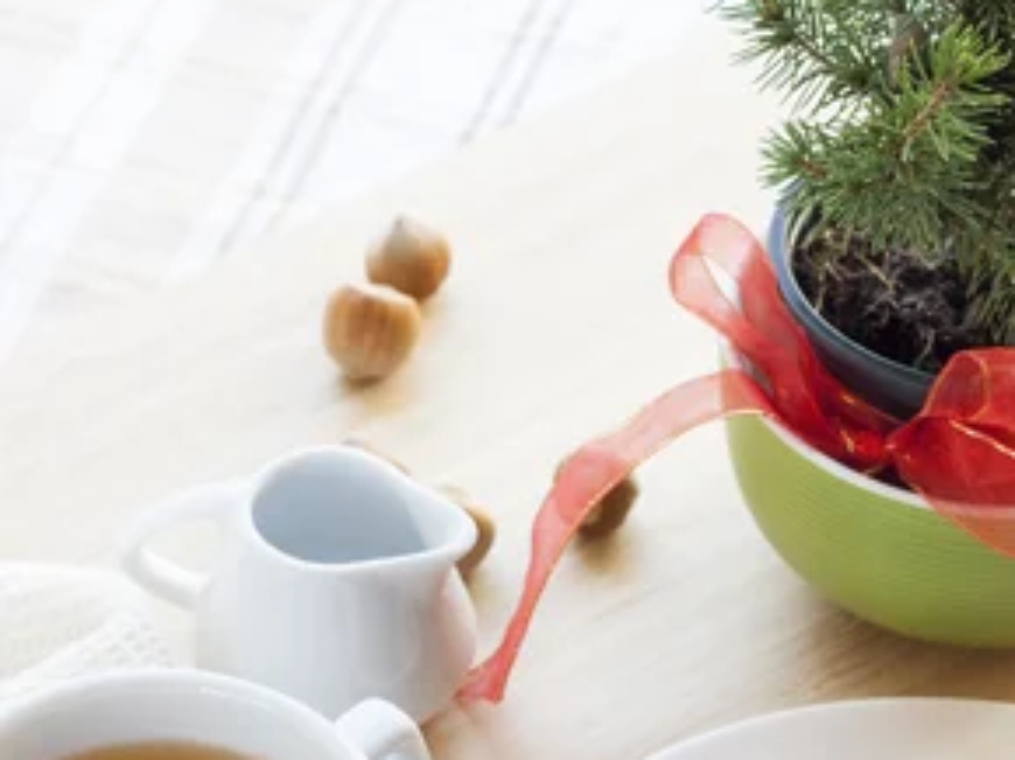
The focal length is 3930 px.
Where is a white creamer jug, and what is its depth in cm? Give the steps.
Position in the image: (323, 583)
Edge pixels: (134, 530), (474, 625)
Apparent span = sqrt((474 - 134)^2 + (625 - 530)^2) = 353 px
Physical span: about 8.0 cm
Depth = focal length * physical span / apparent span = 3930 * 8.0 / 353 = 89.1 cm
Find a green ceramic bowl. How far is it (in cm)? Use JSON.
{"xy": [953, 565], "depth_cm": 91.0}
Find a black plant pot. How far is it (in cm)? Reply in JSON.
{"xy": [915, 383], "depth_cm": 88.1}
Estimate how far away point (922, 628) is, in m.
0.936
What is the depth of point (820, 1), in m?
0.855
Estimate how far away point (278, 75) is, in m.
1.146
